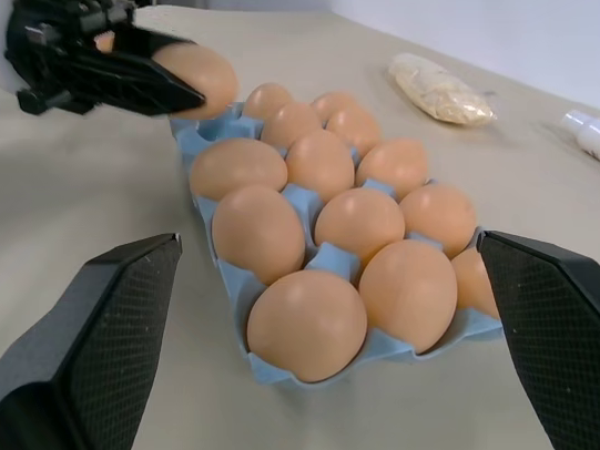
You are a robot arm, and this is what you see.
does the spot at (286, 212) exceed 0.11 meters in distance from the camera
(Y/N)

Y

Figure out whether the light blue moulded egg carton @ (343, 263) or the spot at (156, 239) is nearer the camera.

the spot at (156, 239)

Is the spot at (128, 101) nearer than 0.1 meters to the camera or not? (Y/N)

N

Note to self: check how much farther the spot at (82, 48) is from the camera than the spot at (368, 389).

~0.060 meters

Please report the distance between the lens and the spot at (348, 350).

~0.151 meters

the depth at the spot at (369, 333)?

~0.160 meters

